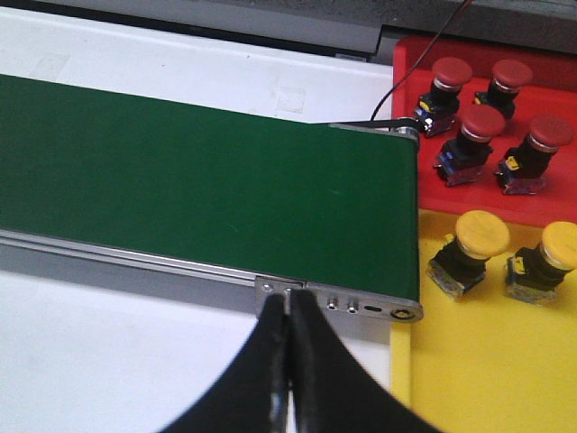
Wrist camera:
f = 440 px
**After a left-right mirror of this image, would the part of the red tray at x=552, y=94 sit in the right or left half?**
left

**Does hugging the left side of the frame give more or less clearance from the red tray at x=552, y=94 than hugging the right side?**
more

